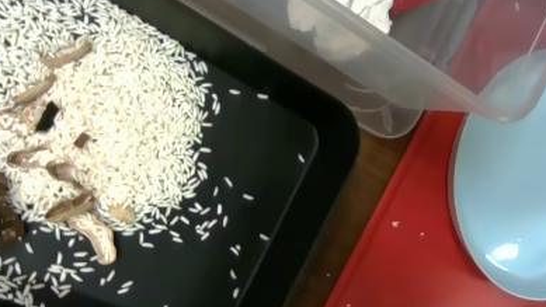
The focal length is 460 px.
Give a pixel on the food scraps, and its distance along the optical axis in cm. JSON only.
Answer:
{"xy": [65, 139], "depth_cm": 24.8}

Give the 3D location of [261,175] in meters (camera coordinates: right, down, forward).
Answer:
(-0.006, 0.014, 0.281)

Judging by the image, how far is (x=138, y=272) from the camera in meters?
0.26

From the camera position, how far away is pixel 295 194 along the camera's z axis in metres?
0.28

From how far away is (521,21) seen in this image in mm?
239

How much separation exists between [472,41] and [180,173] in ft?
0.66

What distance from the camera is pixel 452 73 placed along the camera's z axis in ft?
0.95

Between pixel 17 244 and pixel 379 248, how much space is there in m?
0.21

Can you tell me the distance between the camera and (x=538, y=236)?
33.2 cm

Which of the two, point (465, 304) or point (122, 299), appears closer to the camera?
point (122, 299)

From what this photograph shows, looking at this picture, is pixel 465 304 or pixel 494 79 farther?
pixel 465 304

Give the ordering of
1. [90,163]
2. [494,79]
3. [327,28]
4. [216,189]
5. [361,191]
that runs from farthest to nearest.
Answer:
[361,191], [216,189], [90,163], [494,79], [327,28]

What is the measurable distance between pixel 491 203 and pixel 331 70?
156 mm

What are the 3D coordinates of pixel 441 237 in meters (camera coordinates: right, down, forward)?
(0.121, 0.060, 0.313)

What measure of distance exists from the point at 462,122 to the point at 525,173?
0.07 meters

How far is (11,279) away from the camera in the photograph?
24.9 centimetres

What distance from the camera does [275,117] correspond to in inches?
11.09

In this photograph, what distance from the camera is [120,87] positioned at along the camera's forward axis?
0.845ft
